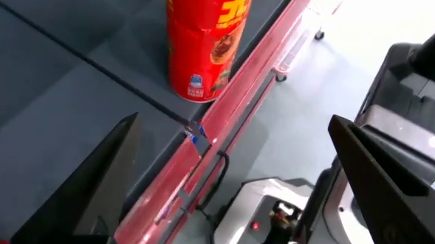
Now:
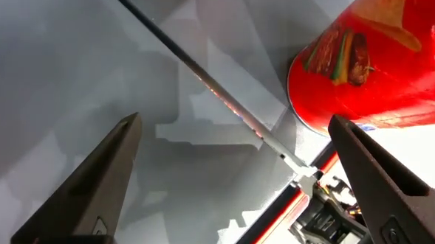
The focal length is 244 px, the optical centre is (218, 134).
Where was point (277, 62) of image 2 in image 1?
[164, 67]
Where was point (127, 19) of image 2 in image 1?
[67, 53]
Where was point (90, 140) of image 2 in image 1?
[42, 122]
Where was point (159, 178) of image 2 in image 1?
[92, 139]
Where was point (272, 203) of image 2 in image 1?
[171, 145]
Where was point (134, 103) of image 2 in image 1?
[73, 98]
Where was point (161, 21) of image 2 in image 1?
[90, 53]
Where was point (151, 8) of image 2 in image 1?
[83, 47]
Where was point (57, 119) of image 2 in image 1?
[19, 112]
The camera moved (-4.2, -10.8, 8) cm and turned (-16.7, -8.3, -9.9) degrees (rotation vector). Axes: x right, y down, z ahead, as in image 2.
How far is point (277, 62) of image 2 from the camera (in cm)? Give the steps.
Match in image 1: (164, 67)
Lens distortion: small
Corrected for the turn = (164, 67) rotated by (16.7, 8.3, 9.9) degrees = (216, -23)
Disparity in y = -23 − 62 = -85 px
Pixels from centre = -23 − 134 = -157 px
Depth = (focal length × move down − pixels from centre × move ahead) ÷ disparity = (244 × (-10.8) − (-157) × 8) ÷ (-85) = (-2635.2 − (-1256)) ÷ (-85) = -1379.2 ÷ (-85) = 16.2 cm
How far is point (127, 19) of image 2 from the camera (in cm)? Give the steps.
Match in image 1: (67, 53)
Lens distortion: small
Corrected for the turn = (67, 53) rotated by (16.7, 8.3, 9.9) degrees = (115, -52)
Disparity in y = -52 − 19 = -71 px
Pixels from centre = -52 − 134 = -186 px
Depth = (focal length × move down − pixels from centre × move ahead) ÷ disparity = (244 × (-10.8) − (-186) × 8) ÷ (-71) = (-2635.2 − (-1488)) ÷ (-71) = -1147.2 ÷ (-71) = 16.2 cm
